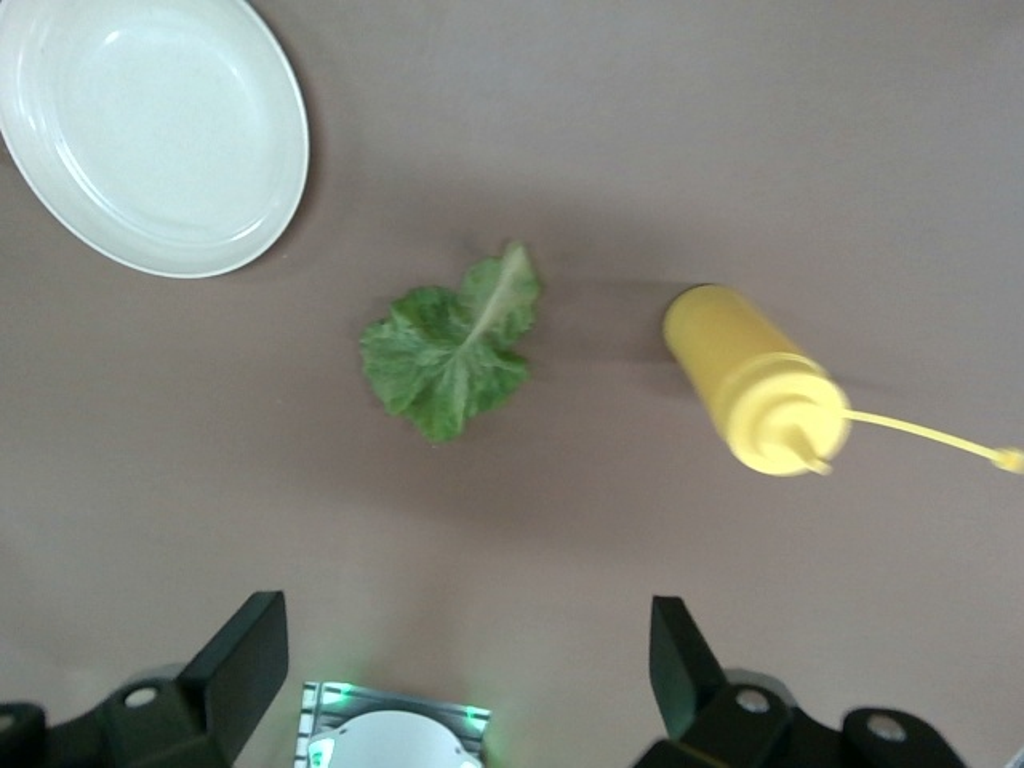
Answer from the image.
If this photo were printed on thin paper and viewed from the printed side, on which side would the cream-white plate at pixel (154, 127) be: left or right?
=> left
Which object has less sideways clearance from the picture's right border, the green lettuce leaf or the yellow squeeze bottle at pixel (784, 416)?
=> the yellow squeeze bottle
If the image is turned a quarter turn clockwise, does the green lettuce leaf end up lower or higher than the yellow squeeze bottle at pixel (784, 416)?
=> higher
